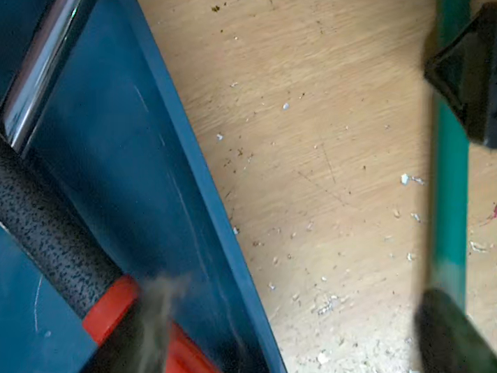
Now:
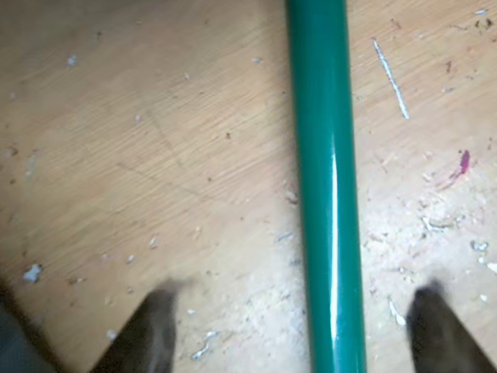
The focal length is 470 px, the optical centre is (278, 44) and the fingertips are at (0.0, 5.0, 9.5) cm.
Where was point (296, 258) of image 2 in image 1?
[395, 253]
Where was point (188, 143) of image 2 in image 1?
[341, 167]
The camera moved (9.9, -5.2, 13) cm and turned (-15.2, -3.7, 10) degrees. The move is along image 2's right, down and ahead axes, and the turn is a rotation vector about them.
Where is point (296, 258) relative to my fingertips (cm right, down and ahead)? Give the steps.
In image 1: (395, 253)
Lens distortion: small
Corrected for the turn = (395, 253) rotated by (15.2, 3.7, -10) degrees = (441, 96)
Parallax in y = 96 - 258 = -162 px
Pixels from centre = 96 - 44 = 52 px
Depth = (focal length × move down - pixels from centre × move ahead) / parallax = (470 × (-5.2) - 52 × 13) / (-162) = (-2444 - 676) / (-162) = -3120 / (-162) = 19.3 cm
Right of the camera ≈ 0.7 cm
Down from the camera ≈ 8.2 cm
From the fingertips = (right, down, depth) - fingertips = (0.7, 8.2, 19.3) - (0.0, 5.0, 9.5) = (0.7, 3.2, 9.8) cm
Between the fingers? no
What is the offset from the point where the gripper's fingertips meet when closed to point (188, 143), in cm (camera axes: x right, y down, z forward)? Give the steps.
In image 1: (341, 167)
Lens distortion: small
Corrected for the turn = (341, 167) rotated by (15.2, 3.7, -10) degrees = (379, 26)
Parallax in x = 379 - 188 = 191 px
Pixels from centre = 379 - 278 = 101 px
Depth = (focal length × move right - pixels from centre × move ahead) / parallax = (470 × 9.9 - 101 × 13) / 191 = (4653 - 1313) / 191 = 3340 / 191 = 17.5 cm
Right of the camera ≈ -3.4 cm
Down from the camera ≈ 3.5 cm
From the fingertips = (right, down, depth) - fingertips = (-3.4, 3.5, 17.5) - (0.0, 5.0, 9.5) = (-3.4, -1.5, 8.0) cm
Between the fingers? no
